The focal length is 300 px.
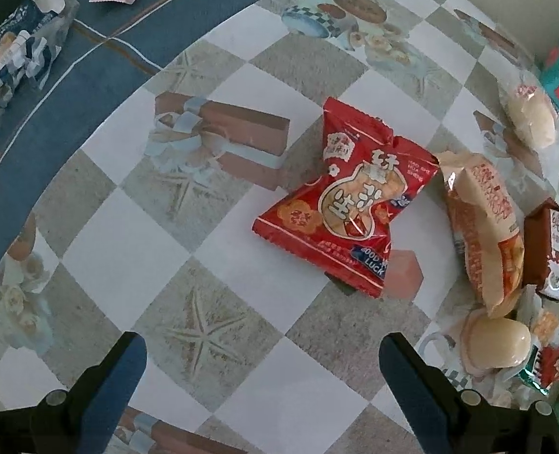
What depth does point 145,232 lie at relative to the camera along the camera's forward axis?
0.160m

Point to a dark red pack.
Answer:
(551, 244)

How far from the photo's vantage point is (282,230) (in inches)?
5.94

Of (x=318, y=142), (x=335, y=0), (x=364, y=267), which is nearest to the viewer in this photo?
(x=364, y=267)

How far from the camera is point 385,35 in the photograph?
0.684 ft

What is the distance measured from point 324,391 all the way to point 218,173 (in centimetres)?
13.8

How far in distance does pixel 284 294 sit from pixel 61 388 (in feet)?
0.518

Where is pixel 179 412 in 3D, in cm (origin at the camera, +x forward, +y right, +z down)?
(13.8, -5.5, 10.4)

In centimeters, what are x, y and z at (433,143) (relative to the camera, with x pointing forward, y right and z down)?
(18.6, 10.9, -6.1)

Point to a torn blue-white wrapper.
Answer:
(14, 49)

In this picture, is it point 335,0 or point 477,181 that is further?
point 335,0

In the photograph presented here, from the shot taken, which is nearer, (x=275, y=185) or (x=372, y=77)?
(x=275, y=185)

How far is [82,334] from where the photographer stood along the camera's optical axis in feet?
0.469

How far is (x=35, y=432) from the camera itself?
4.1cm

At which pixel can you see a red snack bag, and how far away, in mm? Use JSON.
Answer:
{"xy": [347, 205], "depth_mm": 131}

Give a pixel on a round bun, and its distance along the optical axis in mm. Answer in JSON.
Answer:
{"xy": [495, 346], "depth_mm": 133}

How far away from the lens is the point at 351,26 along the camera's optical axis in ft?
0.681

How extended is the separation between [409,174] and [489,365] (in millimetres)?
130

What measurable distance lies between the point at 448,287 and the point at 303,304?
0.094m

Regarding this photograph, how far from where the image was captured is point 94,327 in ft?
0.475

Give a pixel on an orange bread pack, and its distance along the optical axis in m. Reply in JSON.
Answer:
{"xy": [485, 229], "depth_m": 0.142}

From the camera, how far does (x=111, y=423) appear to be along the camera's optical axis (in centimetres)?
6.4
